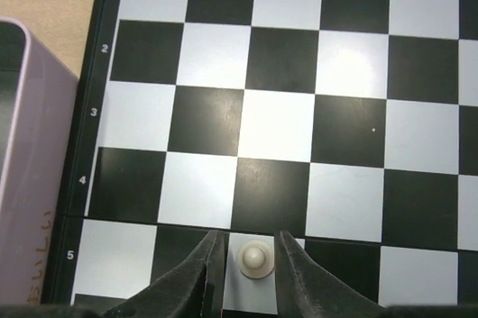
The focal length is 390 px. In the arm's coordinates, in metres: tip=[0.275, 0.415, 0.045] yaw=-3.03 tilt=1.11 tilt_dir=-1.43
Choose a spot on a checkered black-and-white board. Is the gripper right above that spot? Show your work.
Checkered black-and-white board: pixel (381, 114)
Going straight down, the gripper lands at: (250, 242)
Offset right in the image: about 0.057 m
Offset up in the image: about 0.055 m
Image right, in the arm's axes = (cos(yaw), sin(yaw)) = (cos(-3.03), sin(-3.03)) = (-0.994, -0.111)
Image up, in the arm's axes = (-sin(yaw), cos(yaw)) = (0.111, -0.994)
Move = offset right * image right + offset up * image up = 0.057 * (-0.994, -0.111) + 0.055 * (0.111, -0.994) = (-0.051, -0.061) m
Target = tip + move = (0.275, 0.415) + (-0.051, -0.061) = (0.224, 0.354) m
Distance to move = sqrt((-0.051)^2 + (-0.061)^2) = 0.080 m
Lined up (within 0.02 m)? 0.080 >= 0.02, so no
